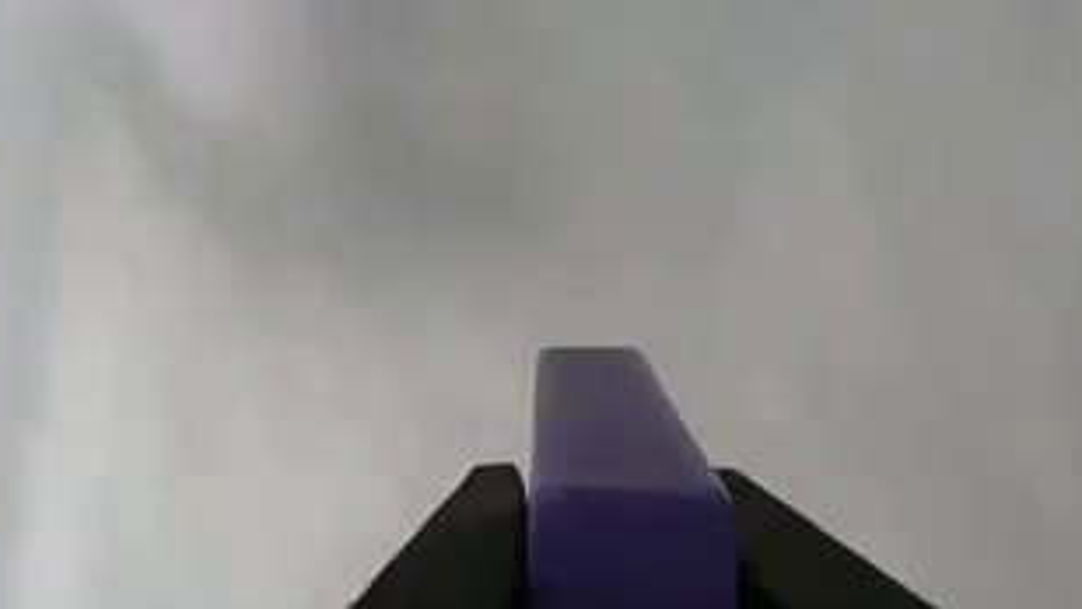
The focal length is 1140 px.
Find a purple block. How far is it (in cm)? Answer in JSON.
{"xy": [632, 547], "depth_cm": 7.8}
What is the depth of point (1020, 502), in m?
0.30
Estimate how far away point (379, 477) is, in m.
0.29
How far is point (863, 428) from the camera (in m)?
0.30
